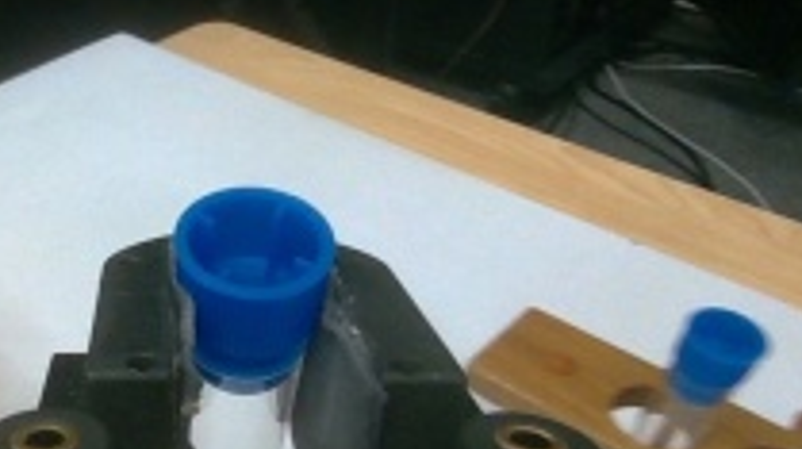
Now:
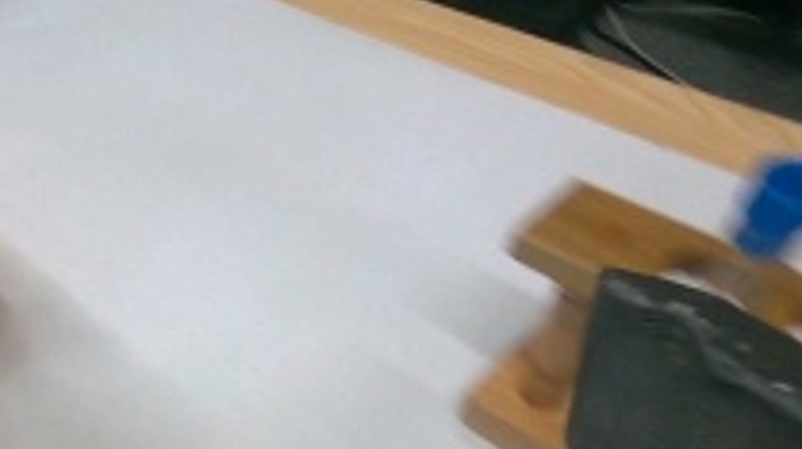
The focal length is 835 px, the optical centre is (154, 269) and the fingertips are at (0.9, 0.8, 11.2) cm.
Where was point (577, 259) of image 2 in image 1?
[525, 392]
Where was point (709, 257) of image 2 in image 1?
[660, 392]
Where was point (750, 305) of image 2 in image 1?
[695, 446]
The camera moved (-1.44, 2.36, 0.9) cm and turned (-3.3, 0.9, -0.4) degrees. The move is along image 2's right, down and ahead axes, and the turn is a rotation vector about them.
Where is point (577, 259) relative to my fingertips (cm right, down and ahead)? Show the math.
Match in image 1: (525, 392)
Lens distortion: small
Without the rotation = (525, 392) rotated by (3.3, -0.9, 0.4) degrees = (506, 345)
Disparity in y = 345 - 259 = 86 px
Pixels from centre = 345 - 269 = 76 px
Depth = (focal length * move down - pixels from centre * move ahead) / disparity = (835 * 2.36 - 76 * 0.9) / 86 = (1970.6 - 68.4) / 86 = 1902.2 / 86 = 22.1 cm
Right of the camera = (x - centre x) * depth / focal length = (577 - 154) * 22.1 / 835 = 11.2 cm
Down from the camera = (y - centre y) * depth / focal length = (259 - 269) * 22.1 / 835 = -0.3 cm
Offset = (right, down, depth) - fingertips = (11.2, -0.3, 22.1) - (0.9, 0.8, 11.2) = (10.3, -1.1, 10.9) cm
Between the fingers? no
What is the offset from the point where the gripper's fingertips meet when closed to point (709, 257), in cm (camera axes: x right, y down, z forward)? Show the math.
Match in image 1: (660, 392)
Lens distortion: small
Without the rotation = (660, 392) rotated by (3.3, -0.9, 0.4) degrees = (638, 346)
Disparity in y = 346 - 257 = 89 px
Pixels from centre = 346 - 269 = 77 px
Depth = (focal length * move down - pixels from centre * move ahead) / disparity = (835 * 2.36 - 77 * 0.9) / 89 = (1970.6 - 69.3) / 89 = 1901.3 / 89 = 21.4 cm
Right of the camera = (x - centre x) * depth / focal length = (709 - 154) * 21.4 / 835 = 14.2 cm
Down from the camera = (y - centre y) * depth / focal length = (257 - 269) * 21.4 / 835 = -0.3 cm
Offset = (right, down, depth) - fingertips = (14.2, -0.3, 21.4) - (0.9, 0.8, 11.2) = (13.3, -1.1, 10.2) cm
Between the fingers? no
